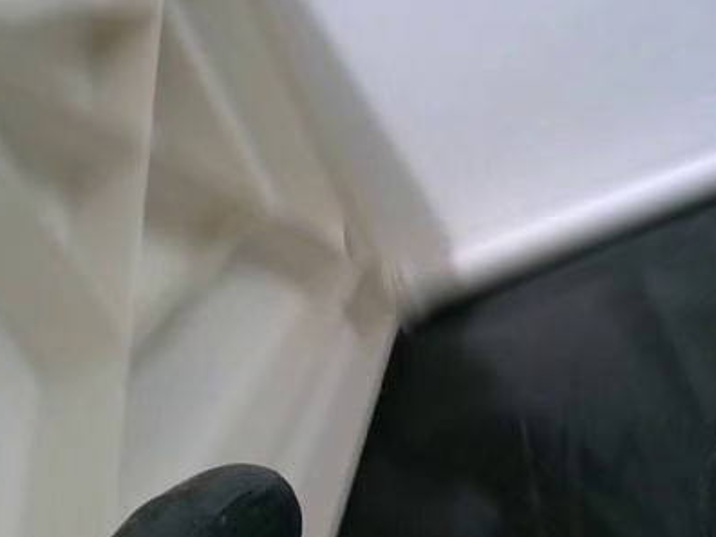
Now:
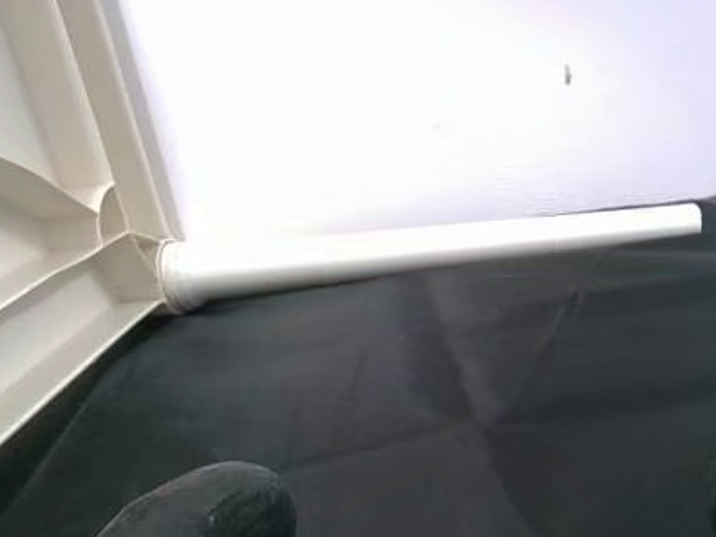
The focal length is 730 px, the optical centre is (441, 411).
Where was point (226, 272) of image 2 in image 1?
[446, 280]
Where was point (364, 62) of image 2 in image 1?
[546, 41]
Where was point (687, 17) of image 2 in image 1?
out of view
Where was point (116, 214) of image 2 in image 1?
[342, 248]
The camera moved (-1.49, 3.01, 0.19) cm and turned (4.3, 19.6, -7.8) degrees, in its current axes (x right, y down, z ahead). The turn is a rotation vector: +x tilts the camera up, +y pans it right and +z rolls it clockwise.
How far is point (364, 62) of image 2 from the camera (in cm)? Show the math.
Same point in image 1: (546, 41)
Lens distortion: small
Without the rotation = (546, 41) rotated by (-4.3, -19.6, 7.8) degrees = (340, 108)
Disparity in y = 108 - 62 = 46 px
Pixels from centre = 108 - 411 = -303 px
Depth = (focal length × move down - pixels from centre × move ahead) / disparity = (730 × 3.01 - (-303) × 0.19) / 46 = (2197.3 - (-57.57)) / 46 = 2254.87 / 46 = 49.0 cm
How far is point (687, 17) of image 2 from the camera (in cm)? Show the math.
Same point in image 1: out of view, so can't triangulate
Depth ≈ 49.2 cm
